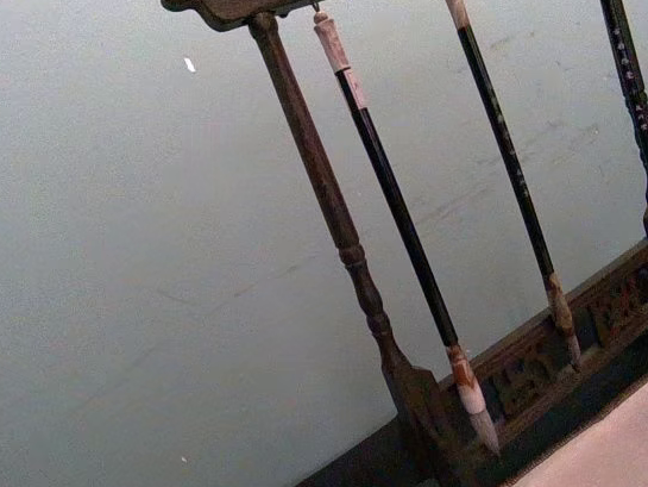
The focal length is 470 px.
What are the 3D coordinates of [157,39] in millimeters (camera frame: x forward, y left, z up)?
(330, 116, 142)

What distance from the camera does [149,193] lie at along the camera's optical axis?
1.102 ft

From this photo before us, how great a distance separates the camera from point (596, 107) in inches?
18.28

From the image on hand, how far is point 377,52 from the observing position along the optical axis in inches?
15.11

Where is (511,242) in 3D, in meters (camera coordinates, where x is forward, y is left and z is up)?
(0.442, -0.179, 0.001)

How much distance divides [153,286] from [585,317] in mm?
284

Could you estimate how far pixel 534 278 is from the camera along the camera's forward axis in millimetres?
454

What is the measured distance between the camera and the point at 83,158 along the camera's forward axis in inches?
12.64

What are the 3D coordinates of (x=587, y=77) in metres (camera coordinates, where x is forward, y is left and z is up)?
(0.458, -0.262, 0.164)

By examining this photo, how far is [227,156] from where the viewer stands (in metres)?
0.35

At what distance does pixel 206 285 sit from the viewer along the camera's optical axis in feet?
1.16

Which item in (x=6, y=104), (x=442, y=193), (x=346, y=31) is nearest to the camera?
(x=6, y=104)

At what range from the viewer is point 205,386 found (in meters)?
0.36

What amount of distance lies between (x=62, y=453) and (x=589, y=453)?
1.133ft

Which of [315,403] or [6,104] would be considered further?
[315,403]

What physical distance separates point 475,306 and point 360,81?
8.91 inches

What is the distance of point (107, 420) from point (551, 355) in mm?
301

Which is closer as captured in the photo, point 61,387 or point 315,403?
point 61,387

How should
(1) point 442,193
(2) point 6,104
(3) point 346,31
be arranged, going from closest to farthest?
(2) point 6,104, (3) point 346,31, (1) point 442,193

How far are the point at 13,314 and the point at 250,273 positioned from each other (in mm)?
160

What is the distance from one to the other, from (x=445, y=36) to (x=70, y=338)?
1.246 ft

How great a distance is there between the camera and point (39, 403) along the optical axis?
12.72 inches

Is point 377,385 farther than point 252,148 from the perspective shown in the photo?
Yes
